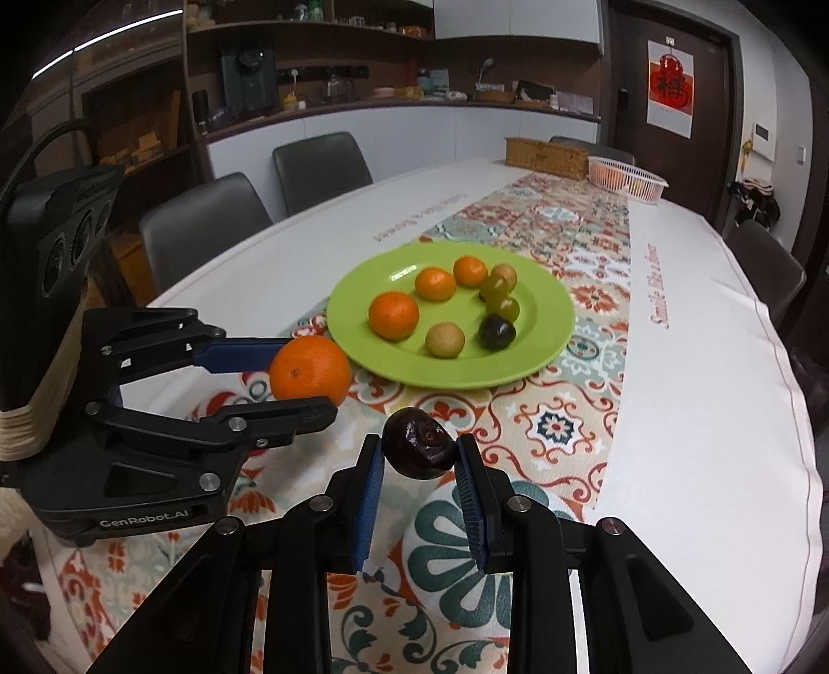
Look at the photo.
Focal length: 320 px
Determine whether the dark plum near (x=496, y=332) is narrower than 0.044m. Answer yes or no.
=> yes
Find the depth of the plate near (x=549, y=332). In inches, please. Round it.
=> 9in
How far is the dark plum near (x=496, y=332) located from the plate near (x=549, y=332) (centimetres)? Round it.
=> 5cm
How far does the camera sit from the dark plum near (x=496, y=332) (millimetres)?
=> 229mm
